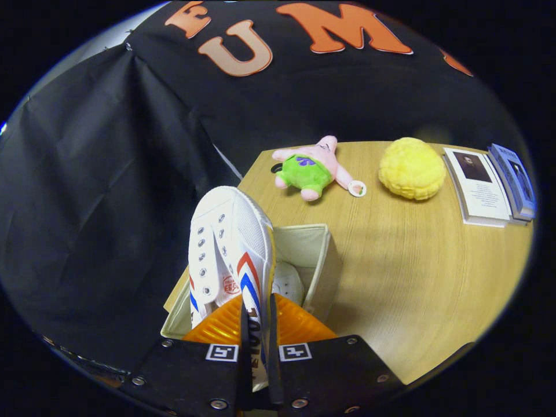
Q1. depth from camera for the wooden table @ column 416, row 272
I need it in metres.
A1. 0.270m.

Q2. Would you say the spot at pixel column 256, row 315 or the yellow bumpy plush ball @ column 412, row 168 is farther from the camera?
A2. The yellow bumpy plush ball @ column 412, row 168.

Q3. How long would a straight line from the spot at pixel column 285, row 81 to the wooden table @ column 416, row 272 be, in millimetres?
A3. 772mm.

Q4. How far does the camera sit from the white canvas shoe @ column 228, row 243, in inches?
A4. 5.7in.

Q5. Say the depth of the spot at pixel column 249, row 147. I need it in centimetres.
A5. 95.7cm.

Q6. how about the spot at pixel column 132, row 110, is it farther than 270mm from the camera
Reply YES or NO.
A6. YES.

